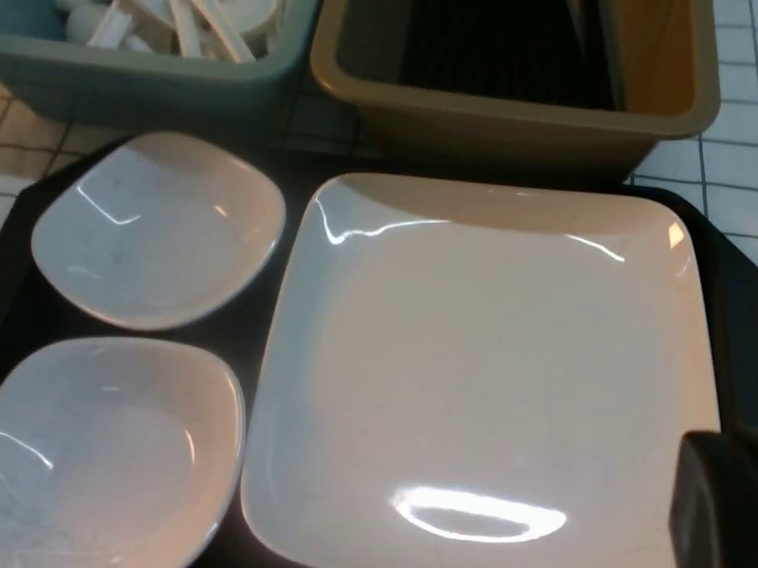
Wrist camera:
Any idea how wide the dish @ (155, 237) is?
[a] 8.7 inches [b] 4.8 inches
b
How far is the dish @ (155, 237) from me, looking through this camera?
[a] 9.8 inches [b] 16.9 inches
b
